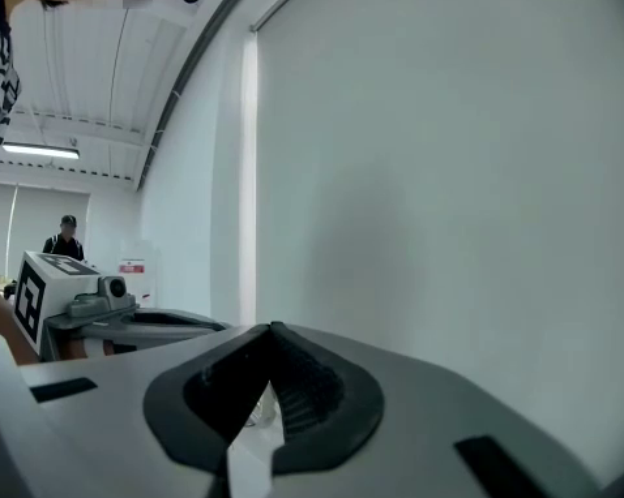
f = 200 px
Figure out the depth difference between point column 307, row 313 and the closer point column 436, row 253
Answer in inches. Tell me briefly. Roughly 6.8 in farther from the camera.
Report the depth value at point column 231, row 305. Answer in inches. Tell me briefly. Approximately 23.8 in.
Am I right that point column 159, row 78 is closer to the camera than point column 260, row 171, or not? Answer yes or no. No
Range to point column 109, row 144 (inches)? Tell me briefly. That's 54.3 in.
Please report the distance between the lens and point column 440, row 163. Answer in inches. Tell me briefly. It's 13.0 in away.
